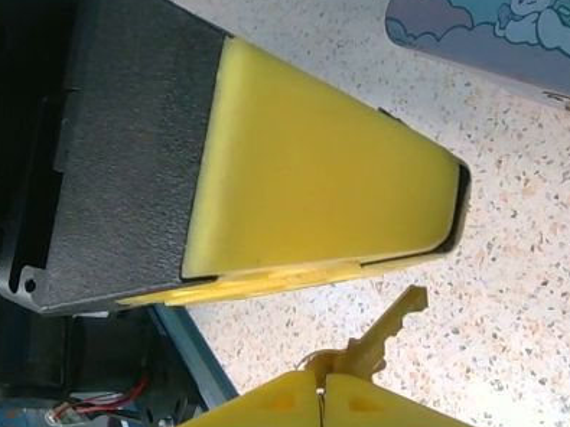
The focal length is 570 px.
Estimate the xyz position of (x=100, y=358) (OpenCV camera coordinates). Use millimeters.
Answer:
(-146, 114, 458)

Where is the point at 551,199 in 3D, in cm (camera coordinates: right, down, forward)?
(10.9, -0.6, 22.5)

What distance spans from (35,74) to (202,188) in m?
0.056

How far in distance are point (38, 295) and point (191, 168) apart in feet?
0.139

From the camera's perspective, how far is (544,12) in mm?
156

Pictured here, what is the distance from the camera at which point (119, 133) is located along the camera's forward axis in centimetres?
8.9

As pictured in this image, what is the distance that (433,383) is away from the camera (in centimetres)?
26.0

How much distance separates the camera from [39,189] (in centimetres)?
11.1

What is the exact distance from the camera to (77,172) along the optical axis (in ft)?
0.308

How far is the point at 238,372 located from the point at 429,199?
33.8 cm

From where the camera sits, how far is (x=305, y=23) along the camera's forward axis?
0.401m

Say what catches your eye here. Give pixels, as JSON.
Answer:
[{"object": "key", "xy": [383, 329]}]

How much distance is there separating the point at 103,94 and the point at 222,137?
2.9cm

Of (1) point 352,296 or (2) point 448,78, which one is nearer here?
(2) point 448,78

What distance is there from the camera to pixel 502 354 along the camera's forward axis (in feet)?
0.765

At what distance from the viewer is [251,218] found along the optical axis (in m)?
0.075

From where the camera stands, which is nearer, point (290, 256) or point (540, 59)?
point (290, 256)

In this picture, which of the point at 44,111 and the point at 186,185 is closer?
the point at 186,185
